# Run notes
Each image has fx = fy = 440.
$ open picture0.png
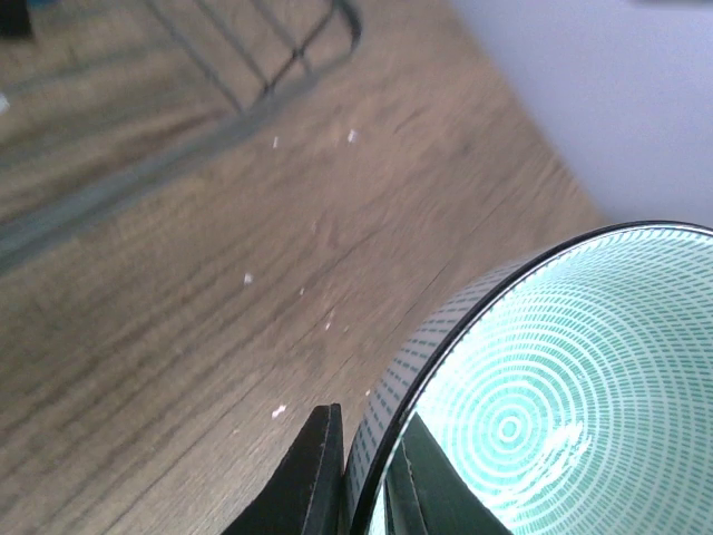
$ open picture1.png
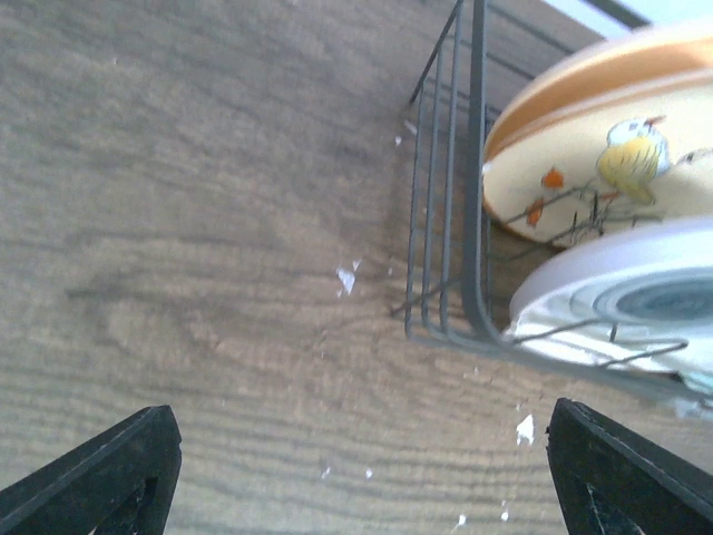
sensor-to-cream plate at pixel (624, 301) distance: 22.8 centimeters
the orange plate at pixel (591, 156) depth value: 24.5 centimeters
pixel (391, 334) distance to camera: 28.2 centimeters
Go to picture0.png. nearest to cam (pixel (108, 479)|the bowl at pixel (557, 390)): The bowl at pixel (557, 390)
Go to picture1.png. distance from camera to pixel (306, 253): 27.5 centimeters
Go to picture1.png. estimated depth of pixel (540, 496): 29.1 centimeters
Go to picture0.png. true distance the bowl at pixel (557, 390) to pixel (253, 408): 16.7 centimeters
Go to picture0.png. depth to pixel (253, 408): 23.7 centimeters
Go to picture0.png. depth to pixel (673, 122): 49.9 centimeters
